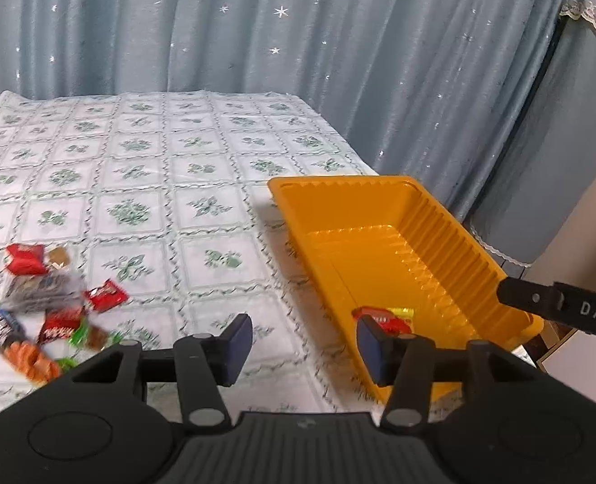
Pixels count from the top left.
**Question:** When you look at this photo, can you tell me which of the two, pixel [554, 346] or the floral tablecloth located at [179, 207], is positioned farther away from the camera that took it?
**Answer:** pixel [554, 346]

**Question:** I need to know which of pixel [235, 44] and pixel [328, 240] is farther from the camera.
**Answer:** pixel [235, 44]

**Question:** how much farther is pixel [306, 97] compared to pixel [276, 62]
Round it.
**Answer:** approximately 5 inches

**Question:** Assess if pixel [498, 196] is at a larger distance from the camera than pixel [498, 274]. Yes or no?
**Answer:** yes

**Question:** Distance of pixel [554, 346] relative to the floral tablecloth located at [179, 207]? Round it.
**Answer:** approximately 58 inches

